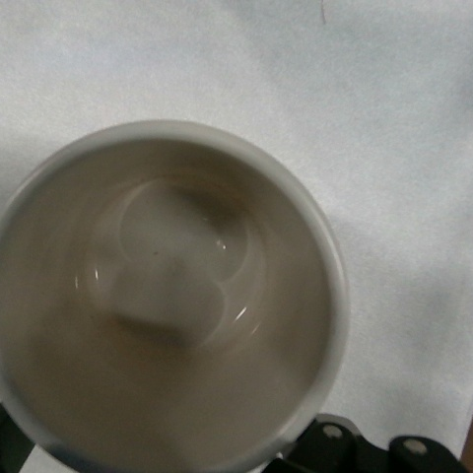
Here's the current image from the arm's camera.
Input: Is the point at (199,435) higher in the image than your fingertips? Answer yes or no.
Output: No.
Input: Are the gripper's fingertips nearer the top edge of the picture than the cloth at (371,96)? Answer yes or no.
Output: No.
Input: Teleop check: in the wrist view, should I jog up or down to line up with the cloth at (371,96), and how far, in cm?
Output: The gripper's vertical error to the cloth, expressed in its own frame, is 12.3 centimetres up.
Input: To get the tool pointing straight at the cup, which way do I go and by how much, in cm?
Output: The end effector points straight at the cup after shifting 0.2 centimetres right and 3.4 centimetres up.
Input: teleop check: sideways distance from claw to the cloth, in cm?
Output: To line the gripper up with the cloth, it needs to move 9.6 centimetres right.
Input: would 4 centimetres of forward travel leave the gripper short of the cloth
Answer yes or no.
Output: no
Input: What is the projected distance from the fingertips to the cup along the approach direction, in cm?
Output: In the pointing direction, the distance still to close between the jaws and the cup is 1.1 centimetres.
